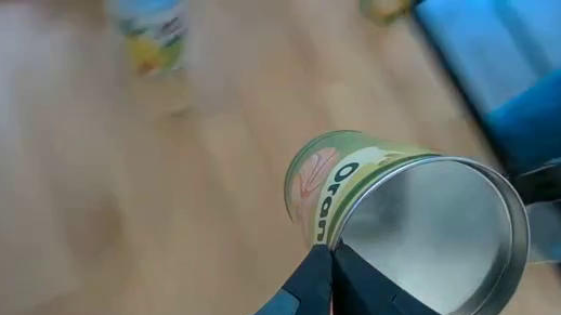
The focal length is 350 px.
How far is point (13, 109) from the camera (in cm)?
29.9
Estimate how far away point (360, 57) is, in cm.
42.6
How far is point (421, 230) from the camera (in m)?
0.132
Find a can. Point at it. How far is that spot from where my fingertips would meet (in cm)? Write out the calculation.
Where the fingertips would meet: at (328, 259), depth: about 11.0 cm
Can: at (423, 209), depth: about 13.0 cm
Forward = object depth - fingertip depth = 13.0 - 11.0 = 2.0 cm
Right of the fingertips: about 3.7 cm
Down from the fingertips: about -1.5 cm
Straight-line distance = sqrt(forward^2 + right^2 + down^2) = sqrt(2.0^2 + 3.7^2 + (-1.5)^2) = 4.5 cm
